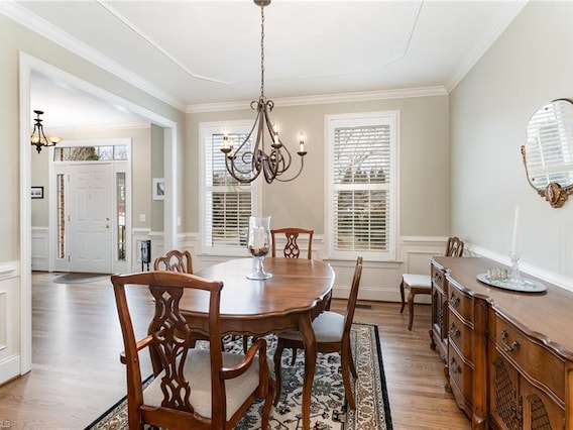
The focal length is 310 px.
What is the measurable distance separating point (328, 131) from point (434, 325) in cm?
271

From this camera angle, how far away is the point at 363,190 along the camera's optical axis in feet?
13.7

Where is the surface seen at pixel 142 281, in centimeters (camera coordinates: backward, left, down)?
(-122, 56, 26)

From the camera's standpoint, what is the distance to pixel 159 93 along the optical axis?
13.3ft

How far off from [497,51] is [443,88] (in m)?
1.39

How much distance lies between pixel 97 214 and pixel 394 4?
236 inches

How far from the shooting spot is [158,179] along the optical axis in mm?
5135

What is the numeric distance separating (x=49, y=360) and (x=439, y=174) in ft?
14.9

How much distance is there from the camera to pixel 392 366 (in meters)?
2.47

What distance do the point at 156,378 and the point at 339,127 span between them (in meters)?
3.62

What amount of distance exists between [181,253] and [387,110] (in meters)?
3.19

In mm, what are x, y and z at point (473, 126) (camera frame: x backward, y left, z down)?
(-3056, -1877, -885)

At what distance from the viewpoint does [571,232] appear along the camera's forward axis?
5.38 ft

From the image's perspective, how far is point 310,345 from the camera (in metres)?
1.61

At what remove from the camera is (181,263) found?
2.38 metres

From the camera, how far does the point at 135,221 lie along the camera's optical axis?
18.9 feet

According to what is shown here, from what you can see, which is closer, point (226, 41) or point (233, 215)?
point (226, 41)

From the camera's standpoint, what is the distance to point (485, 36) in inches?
104

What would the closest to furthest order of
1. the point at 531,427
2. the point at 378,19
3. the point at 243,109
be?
the point at 531,427 → the point at 378,19 → the point at 243,109

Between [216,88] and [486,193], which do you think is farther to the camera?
[216,88]

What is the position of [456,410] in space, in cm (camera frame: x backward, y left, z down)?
(-193, -108, 123)

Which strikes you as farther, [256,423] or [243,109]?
[243,109]

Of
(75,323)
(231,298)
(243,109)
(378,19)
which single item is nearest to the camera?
(231,298)
